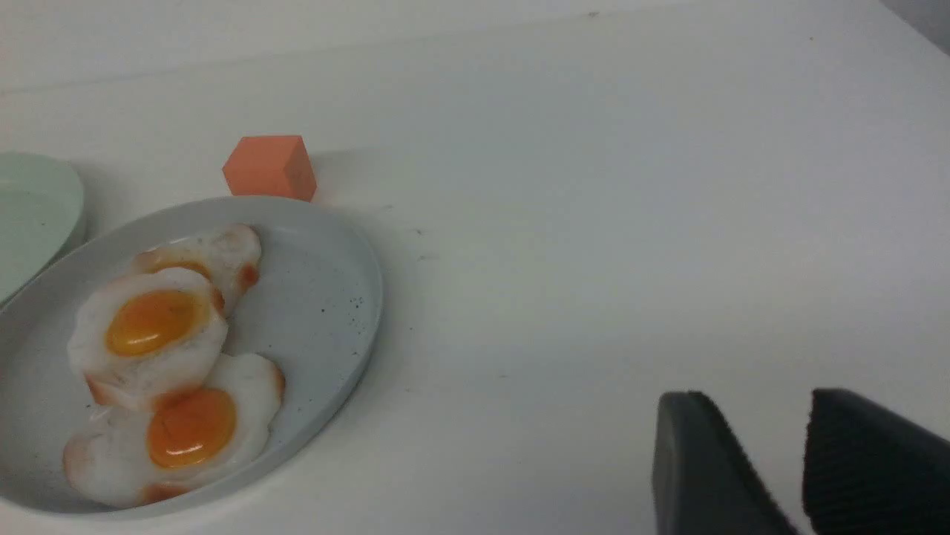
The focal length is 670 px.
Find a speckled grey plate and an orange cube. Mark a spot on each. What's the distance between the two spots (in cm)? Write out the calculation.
Speckled grey plate: at (326, 275), depth ≈ 34.7 cm
Orange cube: at (269, 167), depth ≈ 36.6 cm
Gap in the image plane ≈ 6.8 cm
Depth gap = 36.6 - 34.7 = 1.9 cm
Straight-line distance = sqrt(gap in the image plane^2 + depth gap^2) = sqrt(6.8^2 + 1.9^2) = 7.1 cm
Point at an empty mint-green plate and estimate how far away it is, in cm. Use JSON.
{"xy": [33, 209], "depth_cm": 41.1}
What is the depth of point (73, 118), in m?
0.498
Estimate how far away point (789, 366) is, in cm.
28.3
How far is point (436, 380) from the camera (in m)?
0.295
